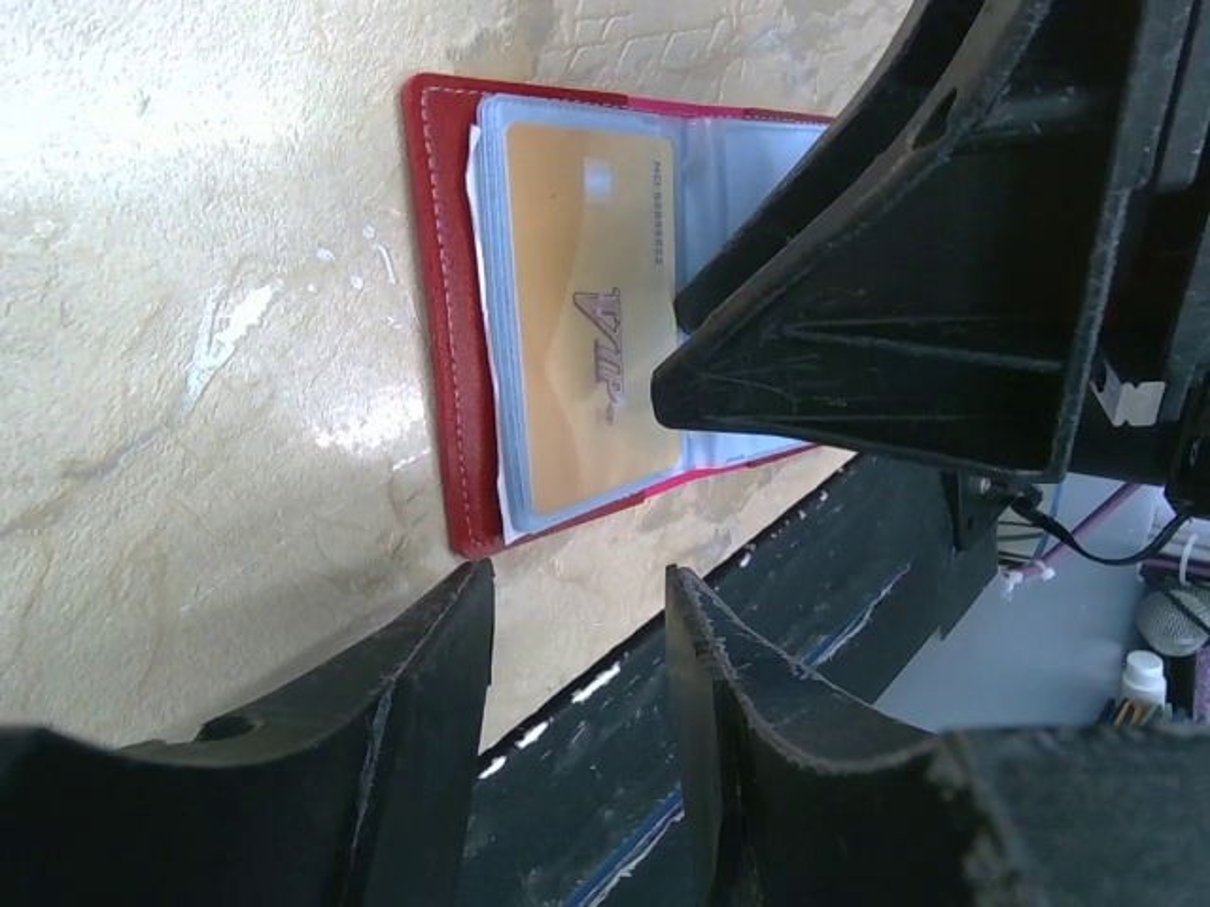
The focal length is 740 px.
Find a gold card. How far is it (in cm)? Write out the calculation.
Location: (590, 193)
Opposite edges: (588, 132), (613, 488)
Size in the image = sqrt((613 - 588)**2 + (488 - 132)**2) = 357 px
True size ~ 8.6 cm
Distance = focal length * true size / size in the image = 740 * 8.6 / 357 = 17.8 cm
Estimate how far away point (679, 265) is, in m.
0.195
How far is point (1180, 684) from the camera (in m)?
0.639
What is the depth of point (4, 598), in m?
0.116
